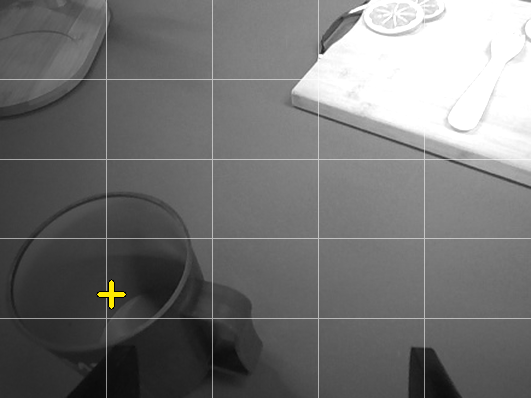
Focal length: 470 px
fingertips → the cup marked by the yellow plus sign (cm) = 16.1
